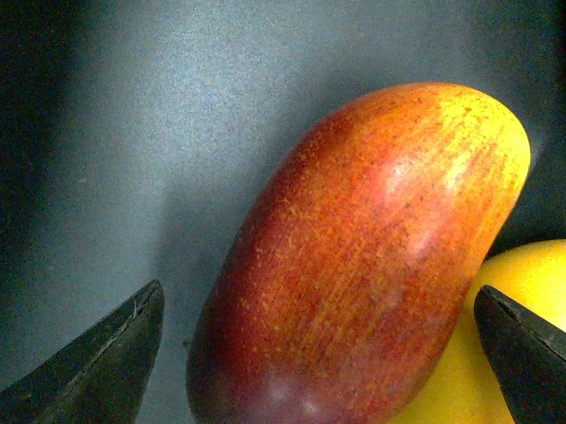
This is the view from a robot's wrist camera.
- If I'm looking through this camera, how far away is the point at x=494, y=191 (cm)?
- Maybe 7.9 cm.
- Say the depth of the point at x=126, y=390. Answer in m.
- 0.082 m from the camera.
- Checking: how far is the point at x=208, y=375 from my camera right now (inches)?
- Depth: 3.6 in.
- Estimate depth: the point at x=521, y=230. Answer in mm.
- Its depth is about 130 mm.
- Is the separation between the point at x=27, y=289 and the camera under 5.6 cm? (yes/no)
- No
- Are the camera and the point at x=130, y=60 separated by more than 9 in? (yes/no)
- No
